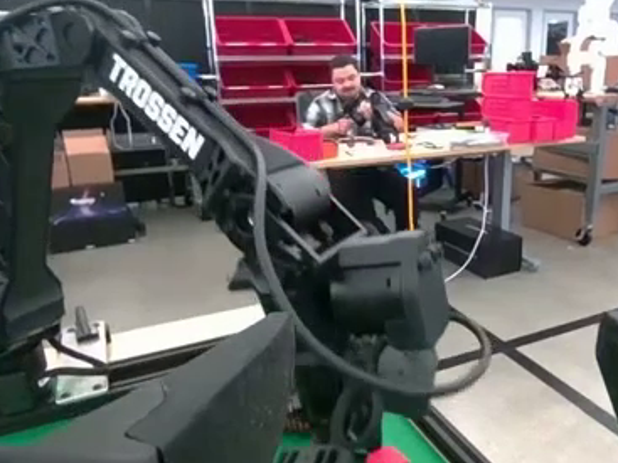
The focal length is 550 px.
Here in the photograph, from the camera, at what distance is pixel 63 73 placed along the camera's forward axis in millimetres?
452

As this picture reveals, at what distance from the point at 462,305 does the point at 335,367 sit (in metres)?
2.456

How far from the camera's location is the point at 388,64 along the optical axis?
15.704 feet

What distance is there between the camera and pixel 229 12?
180.74 inches

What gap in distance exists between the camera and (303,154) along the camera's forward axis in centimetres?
257.7

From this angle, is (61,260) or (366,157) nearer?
(366,157)

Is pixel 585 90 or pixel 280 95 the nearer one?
pixel 585 90

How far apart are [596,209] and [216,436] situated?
3789 mm

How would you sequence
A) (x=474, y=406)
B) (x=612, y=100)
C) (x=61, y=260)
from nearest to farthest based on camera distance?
(x=474, y=406) → (x=612, y=100) → (x=61, y=260)

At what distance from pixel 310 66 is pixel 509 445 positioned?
3.651m

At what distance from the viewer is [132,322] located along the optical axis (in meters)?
2.779

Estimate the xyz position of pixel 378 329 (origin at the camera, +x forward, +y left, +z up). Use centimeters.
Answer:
(36.1, -4.7, -6.5)

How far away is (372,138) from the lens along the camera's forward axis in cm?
298.7

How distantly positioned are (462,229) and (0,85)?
3.083m

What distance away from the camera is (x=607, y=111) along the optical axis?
3.173 meters

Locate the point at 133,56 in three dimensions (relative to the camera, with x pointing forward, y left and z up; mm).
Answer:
(405, 120, 123)

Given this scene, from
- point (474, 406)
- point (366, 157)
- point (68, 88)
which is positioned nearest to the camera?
point (68, 88)

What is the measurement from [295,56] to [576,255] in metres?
2.707

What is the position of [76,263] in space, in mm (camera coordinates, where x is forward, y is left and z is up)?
(3657, 1430, -203)

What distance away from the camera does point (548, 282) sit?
2881 millimetres

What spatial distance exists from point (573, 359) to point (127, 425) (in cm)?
239.0

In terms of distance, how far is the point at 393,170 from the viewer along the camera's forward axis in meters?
3.236

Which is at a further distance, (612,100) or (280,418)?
(612,100)
